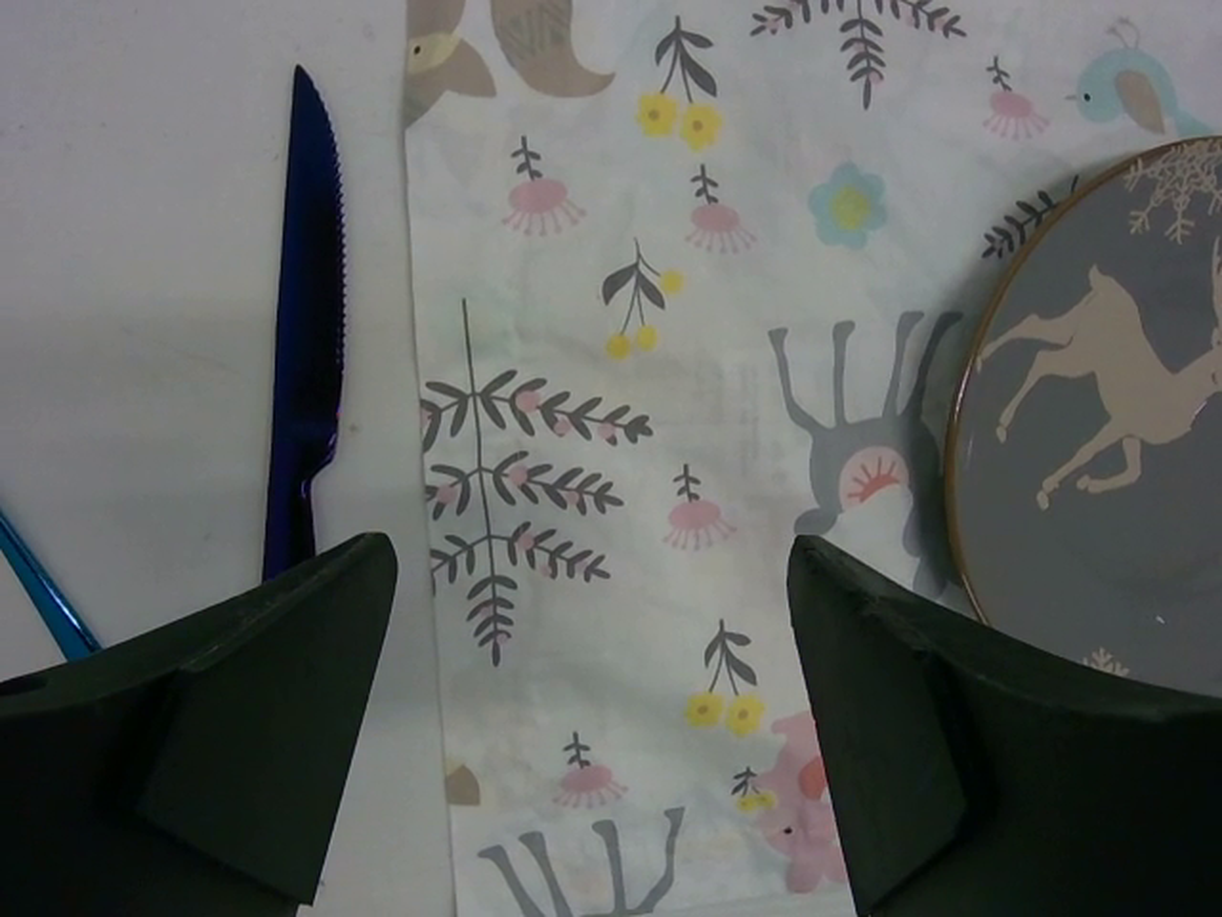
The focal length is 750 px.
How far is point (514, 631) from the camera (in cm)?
24.7
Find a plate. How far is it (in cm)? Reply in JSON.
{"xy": [1083, 447], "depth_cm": 26.6}
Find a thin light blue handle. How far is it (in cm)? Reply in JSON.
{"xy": [65, 625], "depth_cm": 22.5}
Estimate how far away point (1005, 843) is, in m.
0.068
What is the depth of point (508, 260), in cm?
23.2
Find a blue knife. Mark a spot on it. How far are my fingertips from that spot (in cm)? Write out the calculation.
Where the fingertips would meet: pixel (586, 550), depth ≈ 14.9 cm
Blue knife: pixel (308, 383), depth ≈ 22.7 cm
Ahead = object depth - fingertip depth = 22.7 - 14.9 = 7.8 cm
Right of the fingertips ≈ -8.8 cm
Down from the fingertips ≈ -4.2 cm
Straight-line distance = √(ahead² + right² + down²) = √(7.8² + (-8.8)² + (-4.2)²) = 12.5 cm
